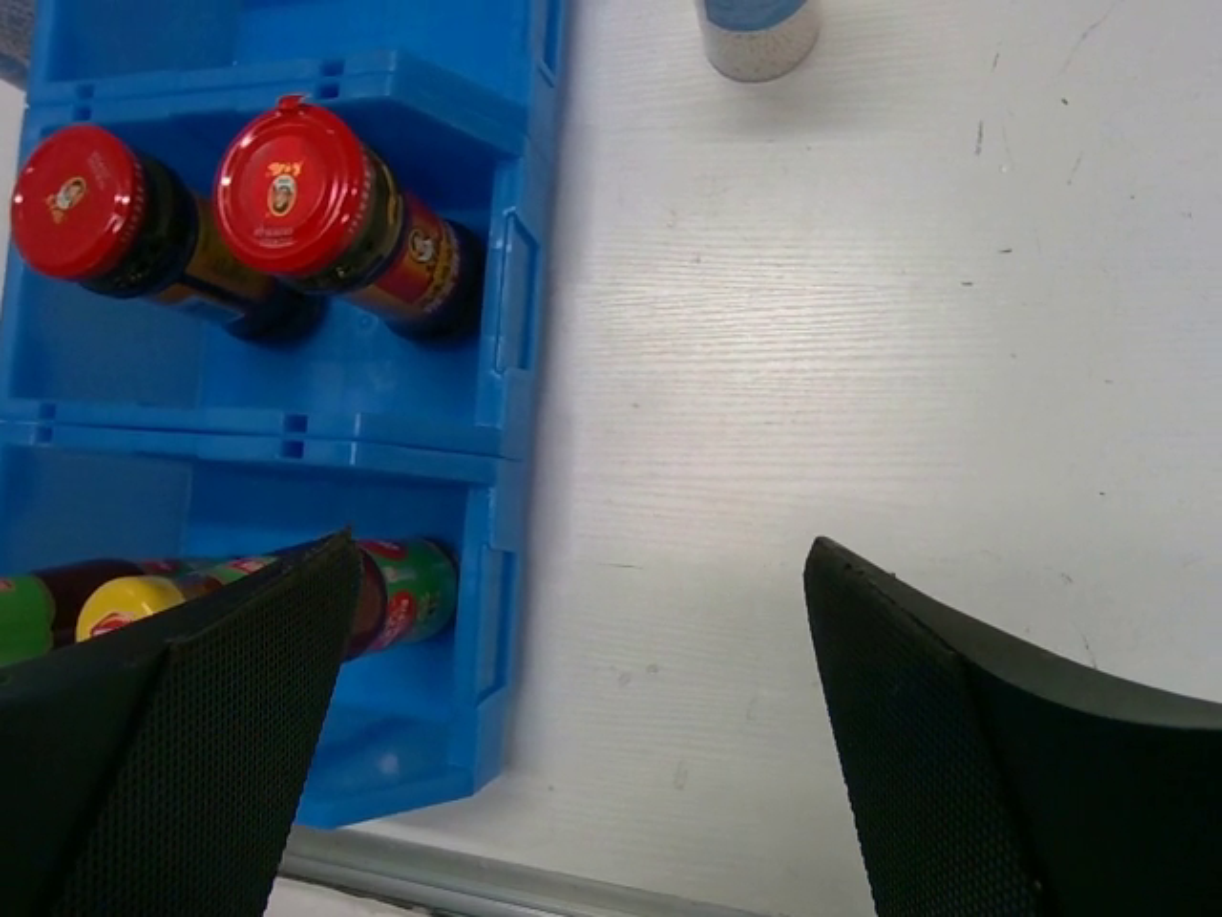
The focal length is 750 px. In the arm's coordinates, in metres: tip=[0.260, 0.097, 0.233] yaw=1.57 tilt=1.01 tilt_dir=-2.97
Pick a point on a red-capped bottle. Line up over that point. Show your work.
Red-capped bottle: at (312, 209)
Where the gripper would land: (723, 549)
Error right in the picture ≈ -0.132 m
Error up in the picture ≈ 0.125 m
Picture right, in the arm's axes = (cos(yaw), sin(yaw)) = (cos(1.57), sin(1.57)) = (0.001, 1.000)
Picture up, in the arm's axes = (-sin(yaw), cos(yaw)) = (-1.000, 0.001)
Move = error right * picture right + error up * picture up = -0.132 * (0.001, 1.000) + 0.125 * (-1.000, 0.001) = (-0.125, -0.132) m
New position = tip + move = (0.260, 0.097) + (-0.125, -0.132) = (0.135, -0.035) m
Length of the move = sqrt((-0.125)^2 + (-0.132)^2) = 0.182 m
Lined up before the move (within 0.02 m)? 0.182 >= 0.02, so no
